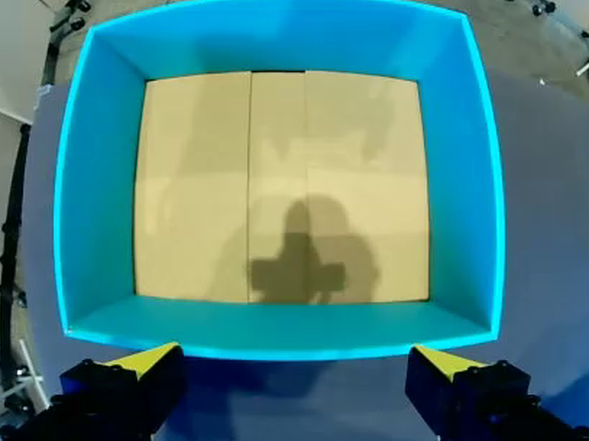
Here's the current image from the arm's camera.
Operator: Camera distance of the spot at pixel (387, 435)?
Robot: Around 13.0 inches.
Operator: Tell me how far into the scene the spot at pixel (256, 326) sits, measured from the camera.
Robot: Around 10.0 inches.
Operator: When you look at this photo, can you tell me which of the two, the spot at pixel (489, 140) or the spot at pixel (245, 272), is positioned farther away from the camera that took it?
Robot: The spot at pixel (245, 272).
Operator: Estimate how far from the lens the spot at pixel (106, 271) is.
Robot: Around 10.9 inches.
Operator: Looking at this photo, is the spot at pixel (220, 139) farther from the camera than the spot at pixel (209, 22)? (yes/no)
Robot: Yes.
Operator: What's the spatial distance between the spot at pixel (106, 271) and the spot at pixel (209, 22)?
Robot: Around 10.8 inches.
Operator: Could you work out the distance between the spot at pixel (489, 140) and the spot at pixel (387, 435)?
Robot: Around 15.1 inches.
